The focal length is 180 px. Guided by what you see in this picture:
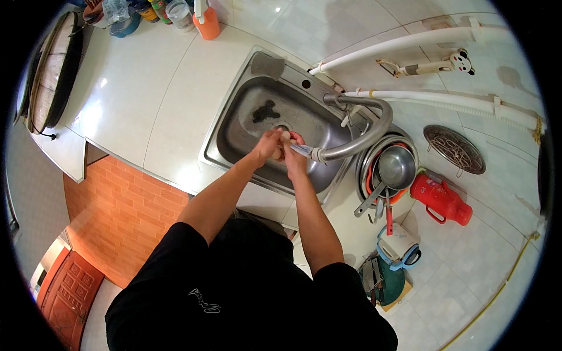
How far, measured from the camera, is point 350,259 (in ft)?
3.112

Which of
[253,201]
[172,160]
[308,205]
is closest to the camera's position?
[308,205]

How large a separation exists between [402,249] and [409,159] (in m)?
0.483

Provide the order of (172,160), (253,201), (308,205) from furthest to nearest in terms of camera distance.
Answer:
1. (253,201)
2. (172,160)
3. (308,205)

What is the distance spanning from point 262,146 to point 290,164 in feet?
0.304

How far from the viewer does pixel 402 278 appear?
725 mm

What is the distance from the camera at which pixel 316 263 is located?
379mm

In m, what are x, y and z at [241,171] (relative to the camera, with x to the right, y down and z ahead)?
(-0.088, -0.011, 0.421)

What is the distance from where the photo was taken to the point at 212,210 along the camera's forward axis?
0.337m

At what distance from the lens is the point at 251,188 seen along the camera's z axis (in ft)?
2.486

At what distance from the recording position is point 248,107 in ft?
2.377

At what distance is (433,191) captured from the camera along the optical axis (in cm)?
67.4

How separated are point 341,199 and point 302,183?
14.20 inches

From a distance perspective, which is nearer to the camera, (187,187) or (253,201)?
(187,187)

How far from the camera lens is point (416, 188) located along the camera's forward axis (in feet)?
2.604

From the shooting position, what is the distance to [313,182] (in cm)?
78.6

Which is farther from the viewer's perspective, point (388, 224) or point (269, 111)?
point (269, 111)

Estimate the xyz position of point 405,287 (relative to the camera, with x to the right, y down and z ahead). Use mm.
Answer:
(729, 643, 686)

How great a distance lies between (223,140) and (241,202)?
0.275 metres

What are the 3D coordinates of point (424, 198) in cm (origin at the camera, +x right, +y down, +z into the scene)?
(78.5, 12.4, 73.1)

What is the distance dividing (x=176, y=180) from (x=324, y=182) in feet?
1.931

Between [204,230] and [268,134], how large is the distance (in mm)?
308
